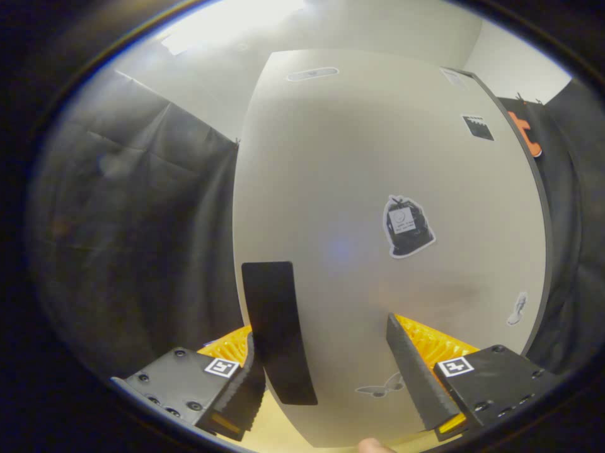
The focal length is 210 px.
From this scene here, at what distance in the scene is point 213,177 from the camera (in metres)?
0.821

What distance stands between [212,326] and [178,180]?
624 mm

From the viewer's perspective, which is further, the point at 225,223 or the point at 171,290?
the point at 225,223

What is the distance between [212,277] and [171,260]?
0.187 metres

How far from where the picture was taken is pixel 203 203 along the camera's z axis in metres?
0.763

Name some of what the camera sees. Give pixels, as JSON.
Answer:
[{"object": "pale shoe cabinet door", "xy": [376, 189]}, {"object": "black handle strip", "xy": [279, 329]}]

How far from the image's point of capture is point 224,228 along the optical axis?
0.825m

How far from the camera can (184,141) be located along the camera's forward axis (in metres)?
0.659

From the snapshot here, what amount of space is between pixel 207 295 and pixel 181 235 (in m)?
0.264

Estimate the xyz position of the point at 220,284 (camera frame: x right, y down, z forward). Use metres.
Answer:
(-0.333, 0.251, 0.746)

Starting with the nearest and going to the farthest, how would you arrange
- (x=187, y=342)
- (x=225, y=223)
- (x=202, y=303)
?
(x=187, y=342) < (x=202, y=303) < (x=225, y=223)

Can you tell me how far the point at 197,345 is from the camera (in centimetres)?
55.9

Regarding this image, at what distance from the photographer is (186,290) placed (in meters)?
0.620

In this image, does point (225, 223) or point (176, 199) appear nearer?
point (176, 199)

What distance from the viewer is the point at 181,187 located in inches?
26.11

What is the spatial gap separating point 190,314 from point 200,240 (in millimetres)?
317

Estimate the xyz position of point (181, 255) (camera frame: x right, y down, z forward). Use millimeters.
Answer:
(-439, 110, 639)

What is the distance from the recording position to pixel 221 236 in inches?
31.69
